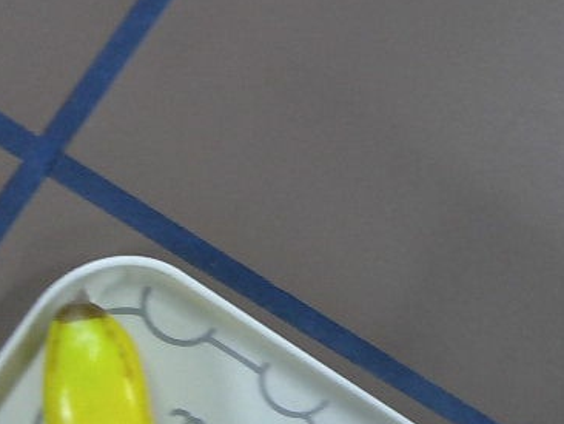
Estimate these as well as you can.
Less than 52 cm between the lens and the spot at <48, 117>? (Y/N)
Y.
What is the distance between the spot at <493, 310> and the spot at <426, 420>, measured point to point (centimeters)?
Around 5.3 cm.
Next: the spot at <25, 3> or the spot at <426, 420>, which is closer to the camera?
The spot at <25, 3>.
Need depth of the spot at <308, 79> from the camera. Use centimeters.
Around 27.7 cm.
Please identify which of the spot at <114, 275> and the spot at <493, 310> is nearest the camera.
The spot at <114, 275>.
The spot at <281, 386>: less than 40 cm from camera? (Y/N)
Y.
